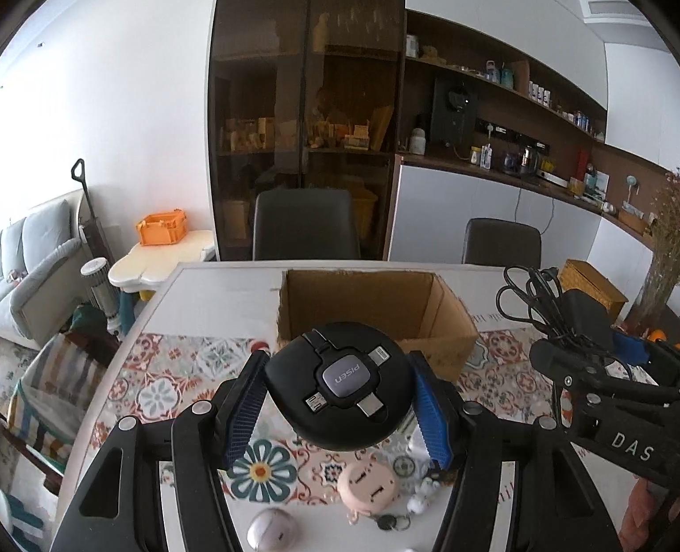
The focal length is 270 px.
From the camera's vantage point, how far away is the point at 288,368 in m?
0.095

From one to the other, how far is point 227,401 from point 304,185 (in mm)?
1224

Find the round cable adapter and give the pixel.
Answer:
[340, 392]

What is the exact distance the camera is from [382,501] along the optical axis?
21.5 centimetres

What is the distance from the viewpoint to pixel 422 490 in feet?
0.771

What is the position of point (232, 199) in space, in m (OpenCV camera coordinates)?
(-0.519, -0.373, 1.210)

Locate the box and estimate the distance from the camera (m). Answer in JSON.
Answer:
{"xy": [446, 339], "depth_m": 0.287}

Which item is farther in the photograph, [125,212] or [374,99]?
[125,212]

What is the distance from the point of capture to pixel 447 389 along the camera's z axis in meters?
0.086

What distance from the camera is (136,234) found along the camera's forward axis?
1.483 meters

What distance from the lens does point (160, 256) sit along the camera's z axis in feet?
4.012

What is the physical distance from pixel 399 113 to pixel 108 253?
194.3cm

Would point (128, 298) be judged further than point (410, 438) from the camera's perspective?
Yes

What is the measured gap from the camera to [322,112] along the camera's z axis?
1.054m

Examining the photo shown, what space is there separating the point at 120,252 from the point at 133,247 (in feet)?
1.437

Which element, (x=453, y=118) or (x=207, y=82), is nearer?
(x=207, y=82)

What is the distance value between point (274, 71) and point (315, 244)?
793mm

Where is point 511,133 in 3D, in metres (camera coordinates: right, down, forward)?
(1.088, -0.915, 1.297)

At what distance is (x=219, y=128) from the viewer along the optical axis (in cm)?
101.9
